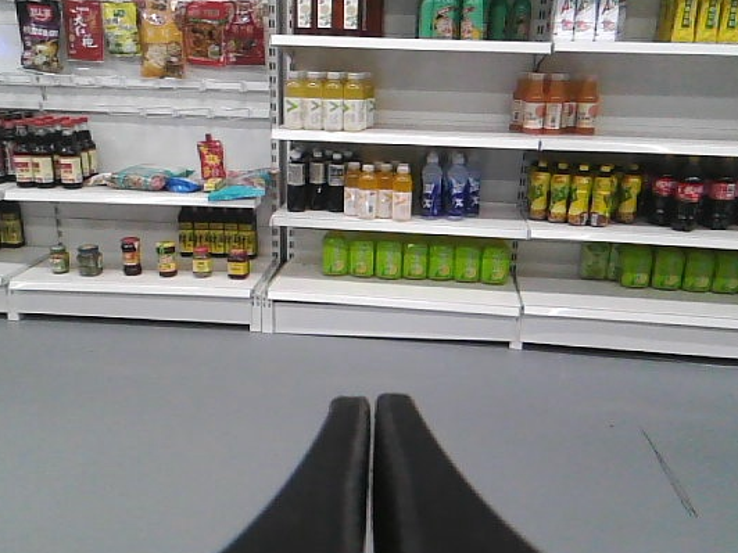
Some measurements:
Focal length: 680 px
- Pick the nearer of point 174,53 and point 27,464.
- point 27,464
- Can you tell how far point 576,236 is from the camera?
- 2.24 metres
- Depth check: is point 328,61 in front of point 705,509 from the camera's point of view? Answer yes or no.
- no
